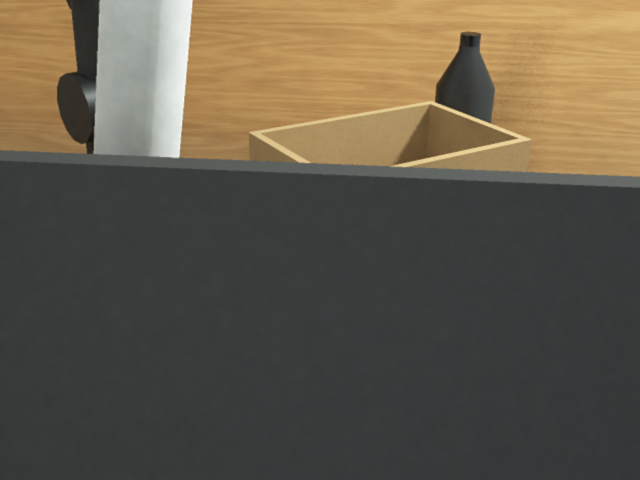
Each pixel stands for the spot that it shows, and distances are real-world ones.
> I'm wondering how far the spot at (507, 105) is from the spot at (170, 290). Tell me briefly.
Roughly 1.13 meters.
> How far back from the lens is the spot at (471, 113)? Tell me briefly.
It's roughly 1.15 meters from the lens.
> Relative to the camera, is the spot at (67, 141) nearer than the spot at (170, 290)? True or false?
false
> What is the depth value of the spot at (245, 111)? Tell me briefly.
1.58 meters or so.
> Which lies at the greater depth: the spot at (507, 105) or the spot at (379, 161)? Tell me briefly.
The more distant is the spot at (507, 105).
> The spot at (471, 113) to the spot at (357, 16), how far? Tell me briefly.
Roughly 0.43 meters.
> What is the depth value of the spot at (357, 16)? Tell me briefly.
Its depth is about 1.48 meters.
